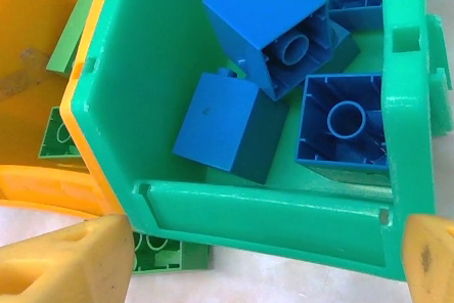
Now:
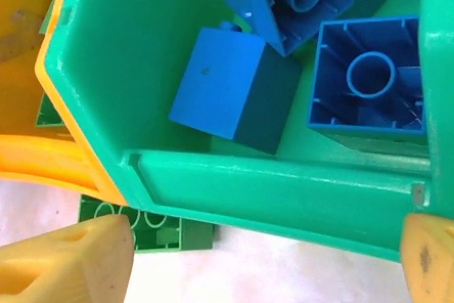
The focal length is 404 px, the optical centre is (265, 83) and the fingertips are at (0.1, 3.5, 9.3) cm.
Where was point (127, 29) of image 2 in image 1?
[140, 75]
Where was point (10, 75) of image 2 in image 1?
[16, 109]
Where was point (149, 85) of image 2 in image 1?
[157, 123]
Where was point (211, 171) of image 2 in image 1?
[212, 199]
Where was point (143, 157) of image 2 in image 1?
[152, 186]
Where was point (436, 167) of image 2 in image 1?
[396, 195]
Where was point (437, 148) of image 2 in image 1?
[396, 181]
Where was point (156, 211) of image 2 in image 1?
[159, 235]
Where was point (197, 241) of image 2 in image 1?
[195, 261]
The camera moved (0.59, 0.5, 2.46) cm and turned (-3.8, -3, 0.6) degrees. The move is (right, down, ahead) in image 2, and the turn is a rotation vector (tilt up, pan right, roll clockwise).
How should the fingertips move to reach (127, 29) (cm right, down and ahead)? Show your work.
In image 1: (140, 75)
Lens distortion: small
Corrected for the turn = (140, 75) rotated by (3.8, 3, -0.6) degrees = (162, 50)
Disparity in x = 162 - 127 = 35 px
Pixels from centre = 162 - 265 = -103 px
Depth = (focal length * move right - pixels from centre * move ahead) / disparity = (404 * 0.59 - (-103) * 2.46) / 35 = (238.36 - (-253.38)) / 35 = 491.74 / 35 = 14.0 cm
Right of the camera = (x - centre x) * depth / focal length = (127 - 265) * 14.0 / 404 = -4.8 cm
Down from the camera = (y - centre y) * depth / focal length = (29 - 83) * 14.0 / 404 = -1.9 cm
Offset = (right, down, depth) - fingertips = (-4.8, -1.9, 14.0) - (0.1, 3.5, 9.3) = (-4.9, -5.4, 4.7) cm
Between the fingers? no
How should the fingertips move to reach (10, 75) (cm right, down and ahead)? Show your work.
In image 1: (16, 109)
Lens distortion: small
Corrected for the turn = (16, 109) rotated by (3.8, 3, -0.6) degrees = (45, 84)
Disparity in x = 45 - 10 = 35 px
Pixels from centre = 45 - 265 = -220 px
Depth = (focal length * move right - pixels from centre * move ahead) / disparity = (404 * 0.59 - (-220) * 2.46) / 35 = (238.36 - (-541.2)) / 35 = 779.56 / 35 = 22.3 cm
Right of the camera: about -14.3 cm
Down from the camera: about -0.4 cm
Offset = (right, down, depth) - fingertips = (-14.3, -0.4, 22.3) - (0.1, 3.5, 9.3) = (-14.4, -3.9, 13.0) cm
Between the fingers? no
